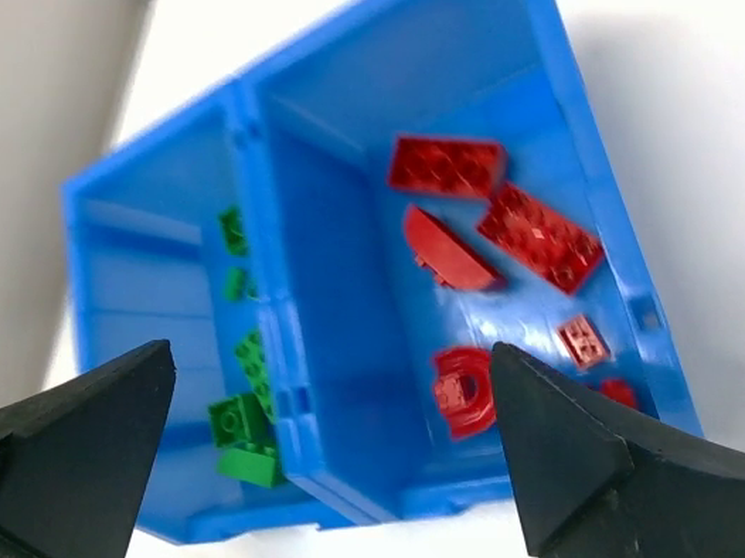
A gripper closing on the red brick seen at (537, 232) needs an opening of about 3.1cm.
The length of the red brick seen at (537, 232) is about 6.2cm.
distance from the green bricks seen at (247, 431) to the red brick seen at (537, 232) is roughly 22.1cm
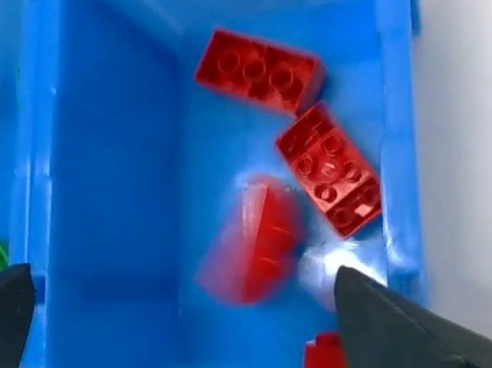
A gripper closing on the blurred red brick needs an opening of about 4.6cm.
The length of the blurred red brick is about 6.9cm.
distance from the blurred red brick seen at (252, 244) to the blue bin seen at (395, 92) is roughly 11.6cm
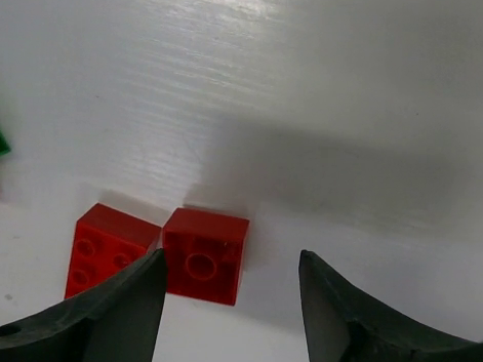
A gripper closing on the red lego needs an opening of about 3.1cm.
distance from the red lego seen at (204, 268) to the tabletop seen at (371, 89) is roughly 9.2cm
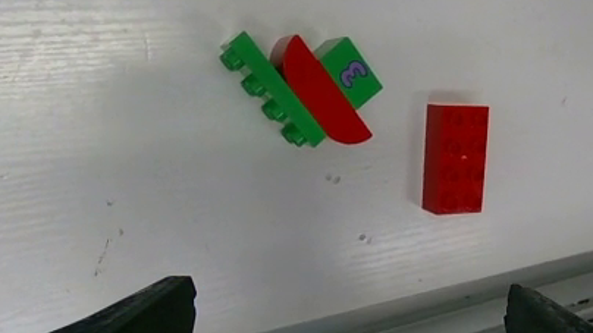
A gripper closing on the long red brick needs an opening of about 3.6cm.
